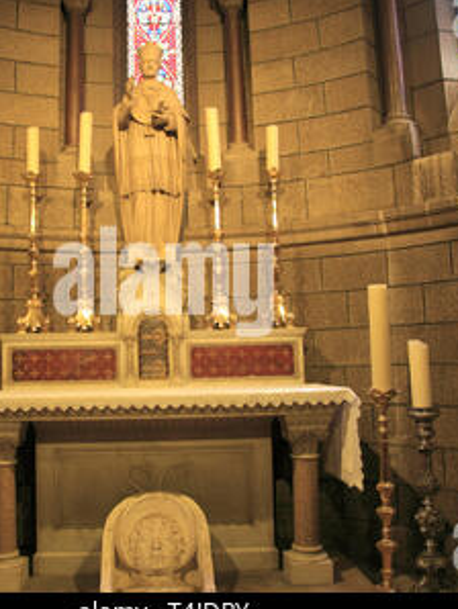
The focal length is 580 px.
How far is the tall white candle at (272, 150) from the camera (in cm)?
423.8
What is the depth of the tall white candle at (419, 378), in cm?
292.8
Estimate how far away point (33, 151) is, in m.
4.348
